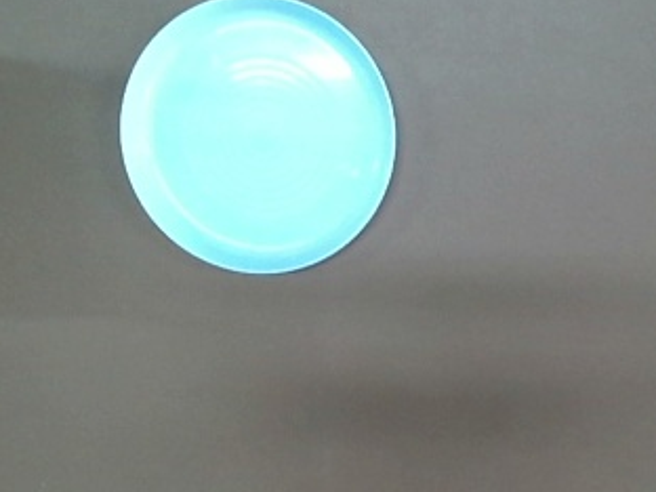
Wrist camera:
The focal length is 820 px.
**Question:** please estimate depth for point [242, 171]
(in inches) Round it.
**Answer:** About 23 inches.

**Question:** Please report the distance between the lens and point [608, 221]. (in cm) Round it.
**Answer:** About 56 centimetres.

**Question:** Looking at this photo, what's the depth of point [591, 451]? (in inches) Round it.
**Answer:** About 23 inches.

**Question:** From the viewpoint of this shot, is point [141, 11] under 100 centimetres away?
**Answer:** Yes.

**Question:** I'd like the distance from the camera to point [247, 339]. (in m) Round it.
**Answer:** About 0.60 metres.

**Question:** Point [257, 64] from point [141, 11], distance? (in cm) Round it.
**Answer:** About 9 centimetres.

